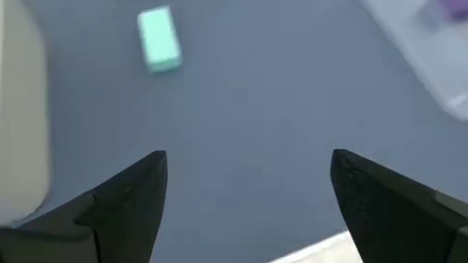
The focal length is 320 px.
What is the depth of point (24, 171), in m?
0.208
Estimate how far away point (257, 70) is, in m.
0.292
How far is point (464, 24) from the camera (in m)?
0.309
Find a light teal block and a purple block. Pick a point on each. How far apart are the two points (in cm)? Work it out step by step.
Light teal block: pixel (158, 32), depth ≈ 29.0 cm
Purple block: pixel (467, 2), depth ≈ 29.5 cm
Difference in the image plane ≈ 29.0 cm
Depth difference = 29.5 - 29.0 = 0.5 cm
Distance = sqrt(difference in the image plane^2 + depth difference^2) = sqrt(29.0^2 + 0.5^2) = 29.0 cm
